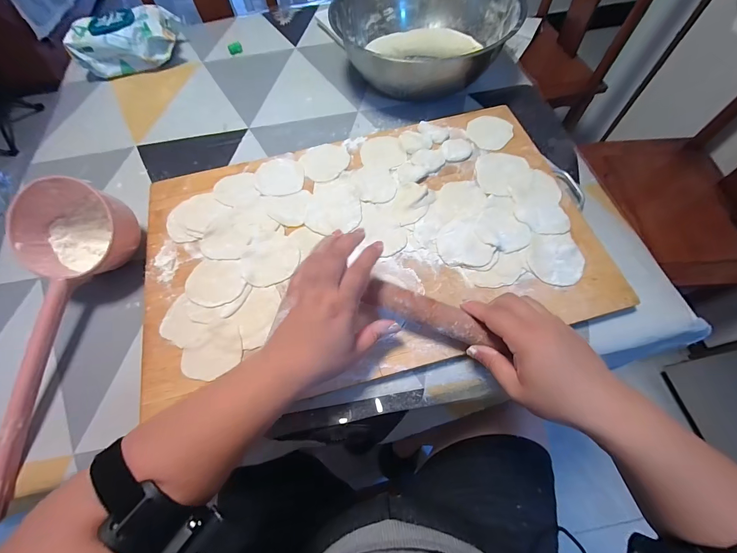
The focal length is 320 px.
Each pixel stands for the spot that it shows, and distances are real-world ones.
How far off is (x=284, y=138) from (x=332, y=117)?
3.50 inches

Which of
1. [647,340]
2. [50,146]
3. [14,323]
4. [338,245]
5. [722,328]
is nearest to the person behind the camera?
[338,245]

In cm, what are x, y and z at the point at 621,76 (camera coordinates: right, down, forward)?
(87.9, -69.9, 110.3)

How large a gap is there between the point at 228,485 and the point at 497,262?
1.687 ft

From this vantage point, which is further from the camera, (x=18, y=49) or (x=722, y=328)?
(x=18, y=49)

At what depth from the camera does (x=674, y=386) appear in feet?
3.36

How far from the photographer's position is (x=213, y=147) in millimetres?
519

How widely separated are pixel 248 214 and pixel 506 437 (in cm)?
49.0

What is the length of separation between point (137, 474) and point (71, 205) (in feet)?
1.20

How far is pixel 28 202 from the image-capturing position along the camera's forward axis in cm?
36.0

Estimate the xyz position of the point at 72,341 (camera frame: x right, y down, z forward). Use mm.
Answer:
(-362, 78, 387)

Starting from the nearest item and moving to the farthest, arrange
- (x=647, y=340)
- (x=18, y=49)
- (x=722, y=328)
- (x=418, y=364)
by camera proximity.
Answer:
1. (x=418, y=364)
2. (x=647, y=340)
3. (x=722, y=328)
4. (x=18, y=49)

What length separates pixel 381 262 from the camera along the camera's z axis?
15.25 inches

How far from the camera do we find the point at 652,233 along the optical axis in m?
0.77

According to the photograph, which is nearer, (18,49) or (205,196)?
(205,196)

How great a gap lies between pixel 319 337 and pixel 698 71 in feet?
4.28

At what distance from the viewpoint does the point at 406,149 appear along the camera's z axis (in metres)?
0.46

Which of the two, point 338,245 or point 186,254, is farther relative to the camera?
point 186,254

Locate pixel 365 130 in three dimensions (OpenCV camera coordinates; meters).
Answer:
(-0.005, -0.238, 0.515)

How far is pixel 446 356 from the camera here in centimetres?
34.1

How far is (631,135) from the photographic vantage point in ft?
3.74

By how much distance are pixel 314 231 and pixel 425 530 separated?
0.37 meters

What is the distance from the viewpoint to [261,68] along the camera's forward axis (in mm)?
736
